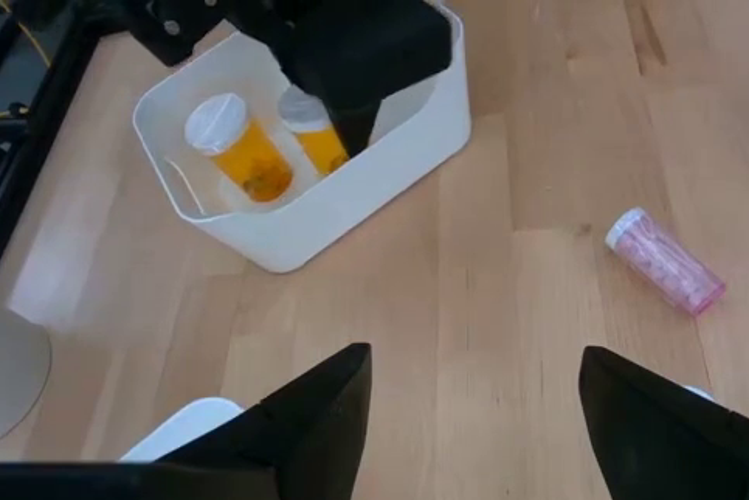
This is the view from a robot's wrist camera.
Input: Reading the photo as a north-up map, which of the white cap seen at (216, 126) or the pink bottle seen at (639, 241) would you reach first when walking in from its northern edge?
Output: the white cap
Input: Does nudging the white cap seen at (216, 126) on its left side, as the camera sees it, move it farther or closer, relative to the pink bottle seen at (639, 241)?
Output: closer
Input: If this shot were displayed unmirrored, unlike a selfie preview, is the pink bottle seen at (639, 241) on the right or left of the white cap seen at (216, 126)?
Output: right
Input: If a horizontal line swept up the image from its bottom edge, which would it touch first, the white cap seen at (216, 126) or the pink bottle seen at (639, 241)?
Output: the pink bottle
